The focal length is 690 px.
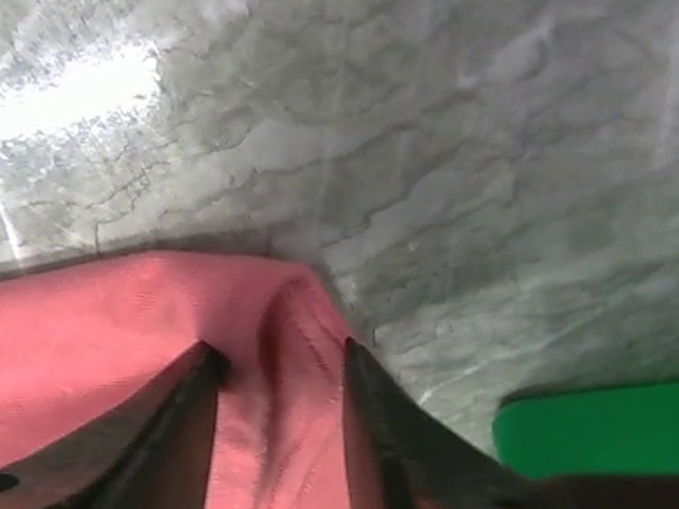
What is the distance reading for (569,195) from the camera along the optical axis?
0.446 ft

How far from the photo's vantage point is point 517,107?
0.123m

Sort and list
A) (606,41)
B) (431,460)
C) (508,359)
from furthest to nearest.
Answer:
(508,359)
(606,41)
(431,460)

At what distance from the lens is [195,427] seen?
12.4 centimetres

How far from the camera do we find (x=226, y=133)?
0.124m

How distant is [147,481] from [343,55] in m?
0.073

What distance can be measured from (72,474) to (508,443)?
0.115m

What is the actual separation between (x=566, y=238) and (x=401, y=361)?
1.88 inches

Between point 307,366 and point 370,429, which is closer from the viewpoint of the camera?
point 370,429

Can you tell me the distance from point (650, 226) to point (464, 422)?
70 mm

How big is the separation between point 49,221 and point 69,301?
0.020m

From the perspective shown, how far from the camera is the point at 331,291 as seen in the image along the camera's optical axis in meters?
0.149

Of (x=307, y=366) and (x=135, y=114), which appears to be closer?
(x=135, y=114)

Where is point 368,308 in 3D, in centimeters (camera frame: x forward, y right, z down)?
(15.3, 0.6, 1.2)

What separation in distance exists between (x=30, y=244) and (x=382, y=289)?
2.92 inches

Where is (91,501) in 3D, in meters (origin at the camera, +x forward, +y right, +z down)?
(0.069, -0.026, 0.026)

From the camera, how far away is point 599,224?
14.1cm

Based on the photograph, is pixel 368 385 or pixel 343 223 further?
pixel 343 223

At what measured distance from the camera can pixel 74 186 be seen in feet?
0.424

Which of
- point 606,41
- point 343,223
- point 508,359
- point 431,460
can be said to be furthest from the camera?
point 508,359

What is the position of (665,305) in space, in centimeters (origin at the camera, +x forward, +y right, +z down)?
(15.6, 7.3, 1.1)

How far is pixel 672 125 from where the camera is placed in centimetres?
12.7

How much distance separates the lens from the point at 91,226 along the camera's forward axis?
13.5 centimetres
